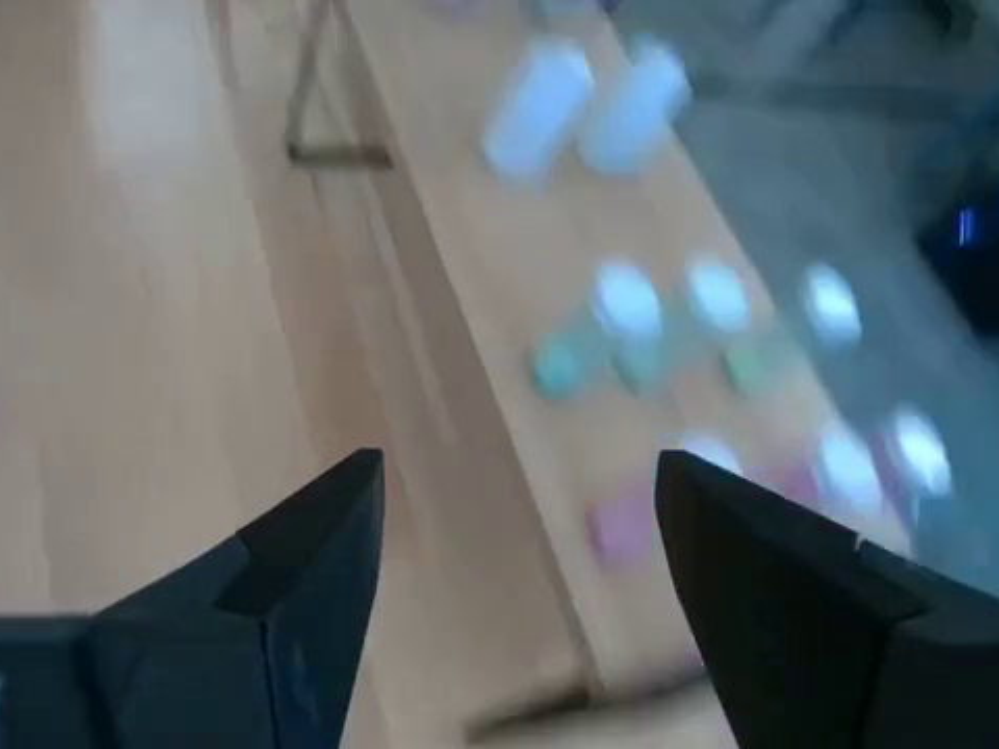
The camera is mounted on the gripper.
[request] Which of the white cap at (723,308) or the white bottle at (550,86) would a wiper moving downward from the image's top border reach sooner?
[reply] The white bottle.
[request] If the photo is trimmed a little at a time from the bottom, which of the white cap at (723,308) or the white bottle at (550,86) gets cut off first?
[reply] The white cap.
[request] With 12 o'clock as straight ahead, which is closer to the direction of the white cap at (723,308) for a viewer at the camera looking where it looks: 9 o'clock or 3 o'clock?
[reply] 3 o'clock.
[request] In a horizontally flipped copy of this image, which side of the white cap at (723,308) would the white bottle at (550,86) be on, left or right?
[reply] Right.
